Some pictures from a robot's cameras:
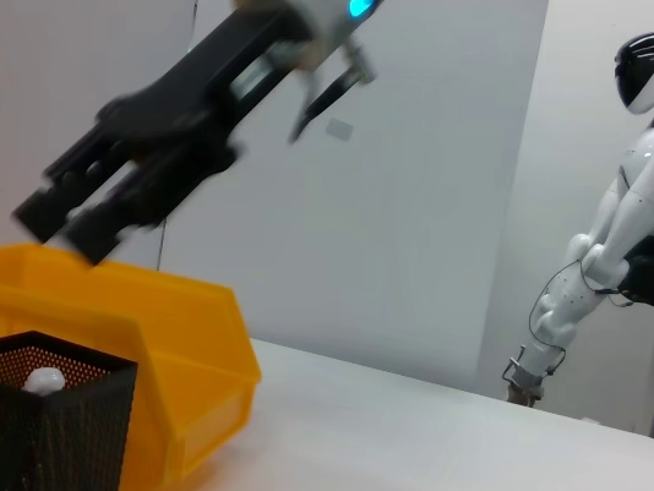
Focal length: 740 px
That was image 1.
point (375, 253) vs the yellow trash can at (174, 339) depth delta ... 0.3 m.
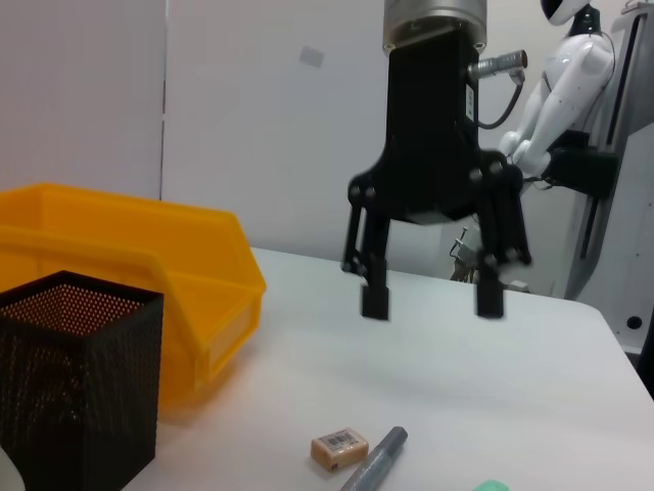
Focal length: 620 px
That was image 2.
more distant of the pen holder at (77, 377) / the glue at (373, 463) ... The glue.
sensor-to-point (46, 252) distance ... 0.4 m.
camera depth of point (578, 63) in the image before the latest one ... 2.3 m.
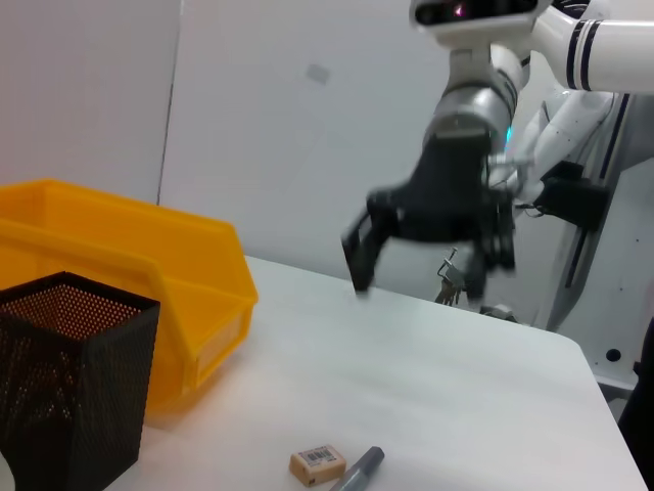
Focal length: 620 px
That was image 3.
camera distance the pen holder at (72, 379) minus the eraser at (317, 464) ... -0.1 m.
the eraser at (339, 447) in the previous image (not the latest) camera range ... 0.4 m.
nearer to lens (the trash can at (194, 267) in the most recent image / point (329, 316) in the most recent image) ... The trash can at (194, 267) in the most recent image.
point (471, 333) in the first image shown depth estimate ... 0.9 m.
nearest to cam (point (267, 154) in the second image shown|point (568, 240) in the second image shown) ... Point (267, 154) in the second image shown.
